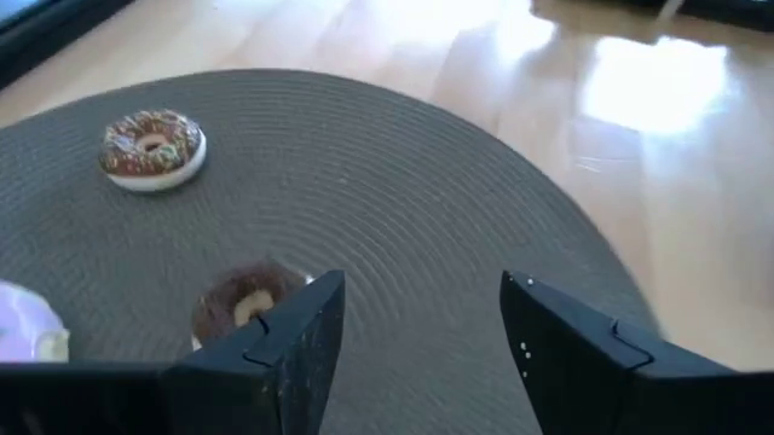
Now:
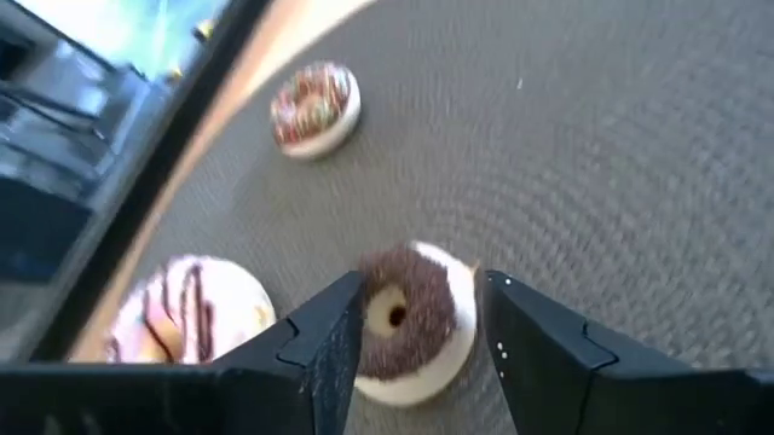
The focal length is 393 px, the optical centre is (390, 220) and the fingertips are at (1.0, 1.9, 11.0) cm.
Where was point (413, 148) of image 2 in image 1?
[249, 206]
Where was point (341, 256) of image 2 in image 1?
[163, 291]
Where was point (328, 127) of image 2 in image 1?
[173, 169]
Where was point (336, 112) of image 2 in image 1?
[183, 158]
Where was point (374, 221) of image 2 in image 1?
[206, 263]
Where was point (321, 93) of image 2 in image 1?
[169, 137]
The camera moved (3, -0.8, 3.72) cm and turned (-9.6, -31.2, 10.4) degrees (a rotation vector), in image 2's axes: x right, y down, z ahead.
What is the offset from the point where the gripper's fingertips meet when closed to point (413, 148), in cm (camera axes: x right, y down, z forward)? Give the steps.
In image 1: (249, 206)
Lens distortion: small
Without the rotation = (249, 206) rotated by (9.6, 31.2, -10.4) degrees = (462, 145)
Parallax in x = 462 - 413 = 49 px
Pixels from centre = 462 - 390 = 72 px
Depth = (focal length * move right - pixels from centre * move ahead) / parallax = (393 * 3 - 72 * 3.72) / 49 = (1179 - 267.84) / 49 = 911.16 / 49 = 18.6 cm
Right of the camera = (x - centre x) * depth / focal length = (413 - 390) * 18.6 / 393 = 1.1 cm
Down from the camera = (y - centre y) * depth / focal length = (148 - 220) * 18.6 / 393 = -3.4 cm
Offset = (right, down, depth) - fingertips = (1.1, -3.4, 18.6) - (1.0, 1.9, 11.0) = (0.1, -5.3, 7.6) cm
Between the fingers? no
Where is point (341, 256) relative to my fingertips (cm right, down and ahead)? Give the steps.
In image 1: (163, 291)
Lens distortion: small
Without the rotation = (163, 291) rotated by (9.6, 31.2, -10.4) degrees = (407, 234)
Parallax in x = 407 - 341 = 66 px
Pixels from centre = 407 - 390 = 17 px
Depth = (focal length * move right - pixels from centre * move ahead) / parallax = (393 * 3 - 17 * 3.72) / 66 = (1179 - 63.24) / 66 = 1115.76 / 66 = 16.9 cm
Right of the camera = (x - centre x) * depth / focal length = (341 - 390) * 16.9 / 393 = -2.1 cm
Down from the camera = (y - centre y) * depth / focal length = (256 - 220) * 16.9 / 393 = 1.5 cm
Offset = (right, down, depth) - fingertips = (-2.1, 1.5, 16.9) - (1.0, 1.9, 11.0) = (-3.1, -0.4, 5.9) cm
Between the fingers? no
